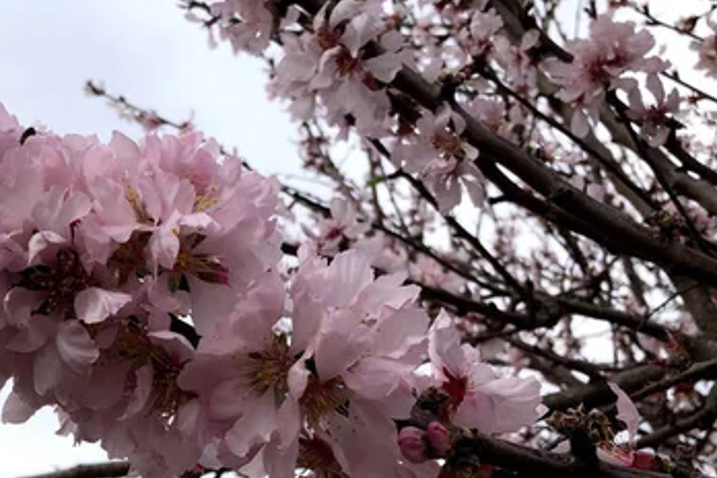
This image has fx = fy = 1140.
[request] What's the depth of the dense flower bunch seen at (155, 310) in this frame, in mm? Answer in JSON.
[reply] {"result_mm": 274}
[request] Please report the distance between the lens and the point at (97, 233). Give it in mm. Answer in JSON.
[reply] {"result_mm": 265}
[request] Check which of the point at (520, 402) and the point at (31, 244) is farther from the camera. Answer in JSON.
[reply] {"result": "point at (520, 402)"}
